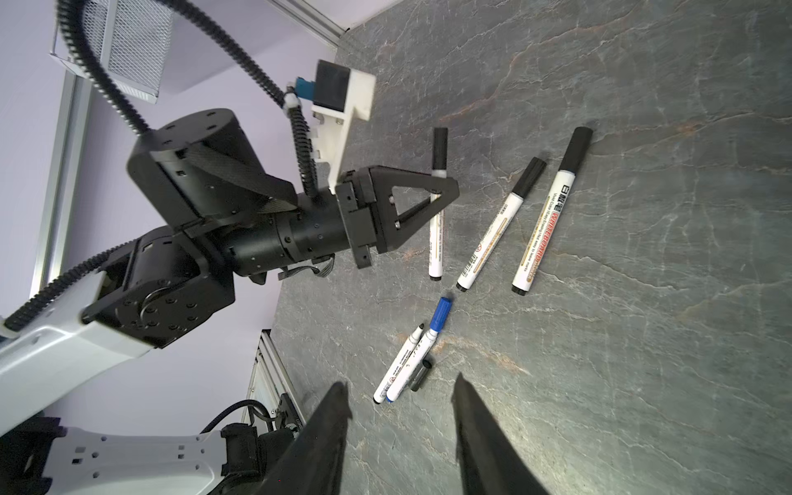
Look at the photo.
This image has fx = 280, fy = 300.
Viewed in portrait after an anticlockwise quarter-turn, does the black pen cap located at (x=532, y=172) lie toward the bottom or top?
top
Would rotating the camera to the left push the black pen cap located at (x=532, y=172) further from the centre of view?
yes
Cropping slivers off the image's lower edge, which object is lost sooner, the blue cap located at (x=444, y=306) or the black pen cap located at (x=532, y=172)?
the blue cap
